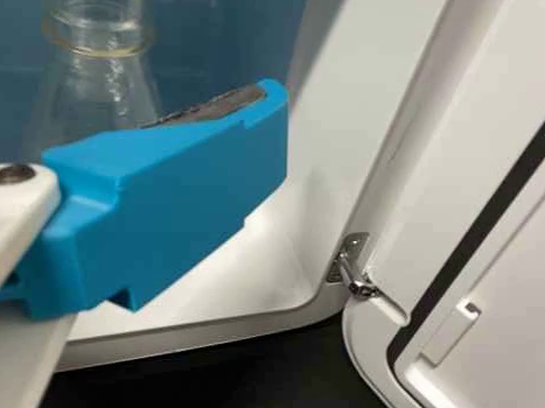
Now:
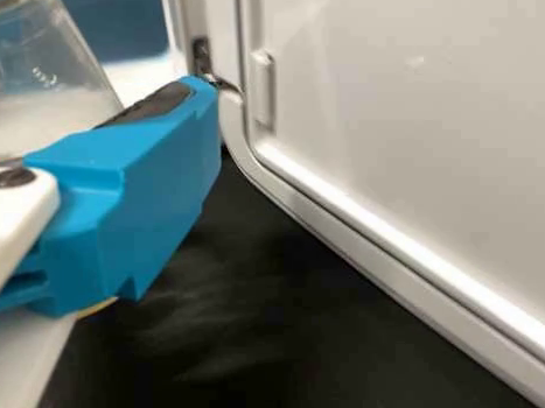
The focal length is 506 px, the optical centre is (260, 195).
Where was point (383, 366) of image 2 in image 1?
out of view
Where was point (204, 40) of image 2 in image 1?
[363, 234]
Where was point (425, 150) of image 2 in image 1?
out of view
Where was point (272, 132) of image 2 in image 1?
[434, 367]
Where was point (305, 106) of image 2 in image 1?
[513, 381]
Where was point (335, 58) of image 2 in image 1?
out of view
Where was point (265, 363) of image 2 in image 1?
out of view
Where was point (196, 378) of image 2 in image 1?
out of view
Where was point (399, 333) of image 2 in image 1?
out of view
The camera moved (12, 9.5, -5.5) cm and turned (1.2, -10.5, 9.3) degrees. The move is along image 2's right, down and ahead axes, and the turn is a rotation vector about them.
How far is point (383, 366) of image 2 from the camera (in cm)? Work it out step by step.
In image 1: out of view, so can't triangulate
Estimated depth: about 20.7 cm
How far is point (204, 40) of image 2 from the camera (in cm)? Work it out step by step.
In image 1: (363, 234)
Lens distortion: small
Without the rotation = (363, 234) rotated by (-1.2, 10.5, -9.3) degrees = (471, 221)
Shift in x = 471 - 204 = 267 px
Pixels from centre = 471 - 260 = 211 px
Depth = (focal length * move right - pixels from centre * move ahead) / shift = (506 * 12 - 211 * (-5.5)) / 267 = (6072 - (-1160.5)) / 267 = 7232.5 / 267 = 27.1 cm
